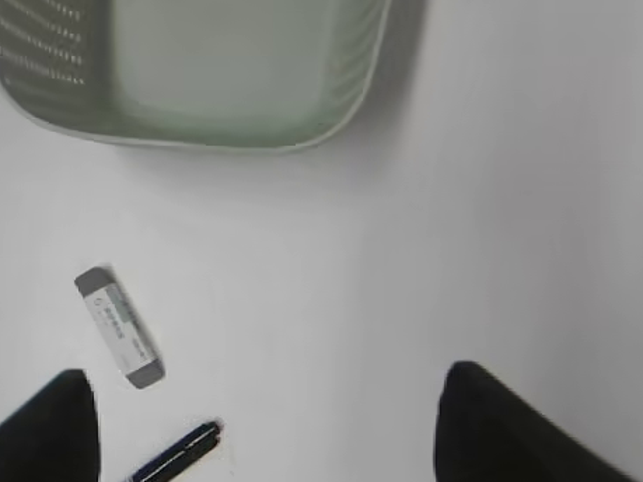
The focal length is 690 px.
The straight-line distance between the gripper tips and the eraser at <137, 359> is 23 centimeters.
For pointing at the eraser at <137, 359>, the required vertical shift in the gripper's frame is down.
